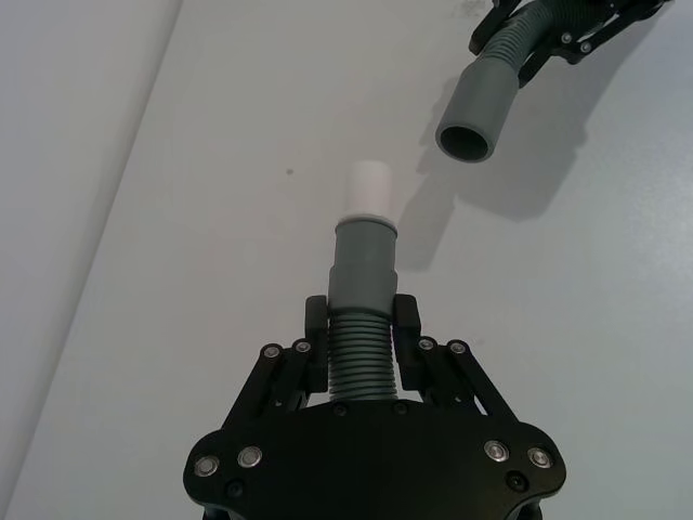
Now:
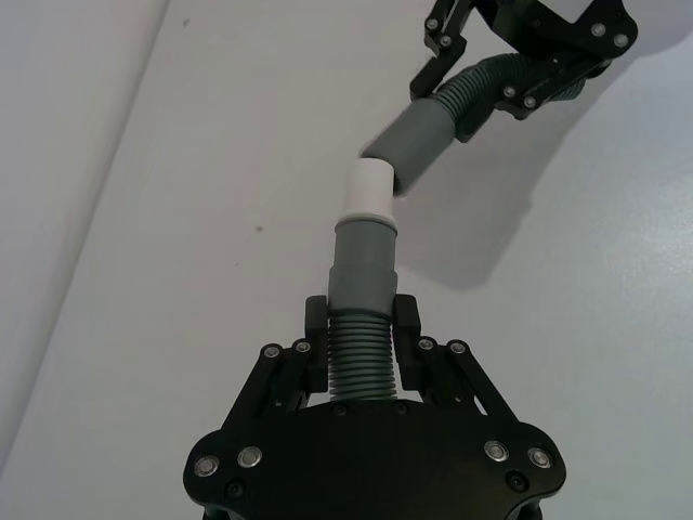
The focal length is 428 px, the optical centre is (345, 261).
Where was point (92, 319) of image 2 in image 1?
[134, 244]
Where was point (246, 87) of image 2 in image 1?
[281, 30]
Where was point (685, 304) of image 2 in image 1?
out of view
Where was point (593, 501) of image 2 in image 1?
[604, 417]
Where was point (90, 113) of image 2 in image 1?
[128, 55]
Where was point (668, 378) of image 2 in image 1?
[687, 311]
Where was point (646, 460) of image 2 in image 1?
[659, 384]
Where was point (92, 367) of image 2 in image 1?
[135, 287]
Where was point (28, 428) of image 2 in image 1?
[78, 338]
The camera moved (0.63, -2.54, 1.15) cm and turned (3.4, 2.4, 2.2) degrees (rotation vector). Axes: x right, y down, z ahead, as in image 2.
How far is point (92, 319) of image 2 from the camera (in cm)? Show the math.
Same point in image 1: (134, 244)
Lens distortion: small
Without the rotation = (134, 244) rotated by (-3.4, -2.4, -2.2) degrees = (111, 278)
Parallax in y = 278 - 319 = -41 px
Pixels from centre = 278 - 261 = 17 px
Depth = (focal length · move down - pixels from centre · move ahead) / parallax = (428 · (-2.54) - 17 · 1.15) / (-41) = (-1087.12 - 19.55) / (-41) = -1106.67 / (-41) = 27.0 cm
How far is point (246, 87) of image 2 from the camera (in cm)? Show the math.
Same point in image 1: (281, 30)
Lens distortion: small
Without the rotation = (281, 30) rotated by (-3.4, -2.4, -2.2) degrees = (257, 63)
Parallax in y = 63 - 87 = -24 px
Pixels from centre = 63 - 261 = -198 px
Depth = (focal length · move down - pixels from centre · move ahead) / parallax = (428 · (-2.54) - (-198) · 1.15) / (-24) = (-1087.12 - (-227.7)) / (-24) = -859.42 / (-24) = 35.8 cm
